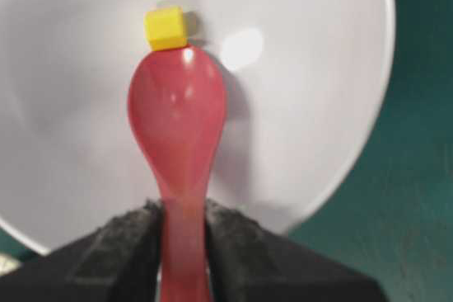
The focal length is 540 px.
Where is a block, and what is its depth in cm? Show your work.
Pixel: (165, 29)
Endpoints: (162, 7), (168, 50)
Apparent size = √((168 − 162)² + (50 − 7)²) = 43 px
Physical size ≈ 1.5 cm
Depth = focal length × physical size ÷ apparent size = 540 × 1.5 ÷ 43 = 18.8 cm
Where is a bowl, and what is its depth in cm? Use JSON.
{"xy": [40, 108], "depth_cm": 20.9}
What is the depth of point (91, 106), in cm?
21.7
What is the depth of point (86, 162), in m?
0.210
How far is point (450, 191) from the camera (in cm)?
22.3
